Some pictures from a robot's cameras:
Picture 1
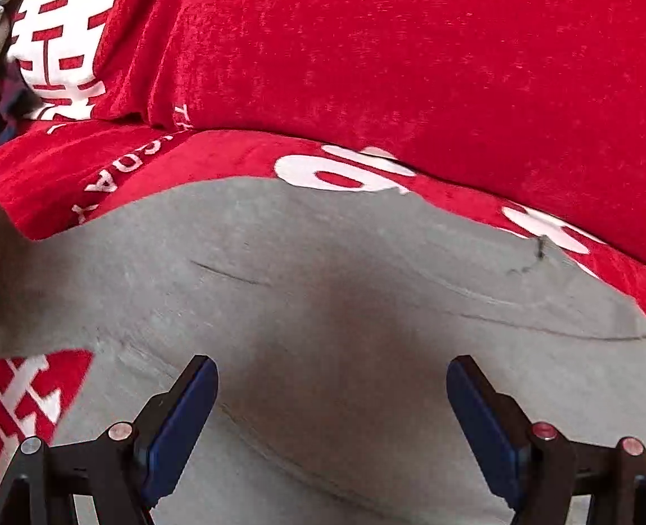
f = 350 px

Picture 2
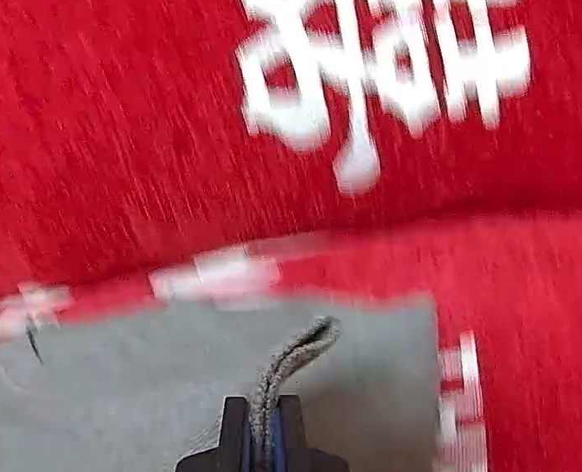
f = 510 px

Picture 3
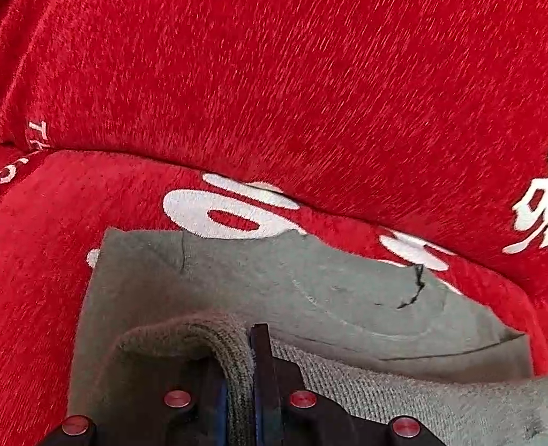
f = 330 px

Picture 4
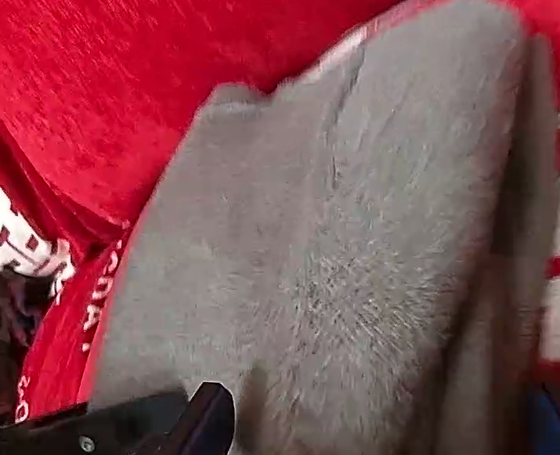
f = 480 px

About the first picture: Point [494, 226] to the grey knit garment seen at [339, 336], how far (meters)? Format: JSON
{"result_m": 0.178}
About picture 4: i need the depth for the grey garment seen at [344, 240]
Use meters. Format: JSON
{"result_m": 0.133}
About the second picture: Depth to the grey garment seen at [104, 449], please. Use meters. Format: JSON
{"result_m": 0.229}
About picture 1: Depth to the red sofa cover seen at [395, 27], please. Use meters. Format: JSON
{"result_m": 0.218}
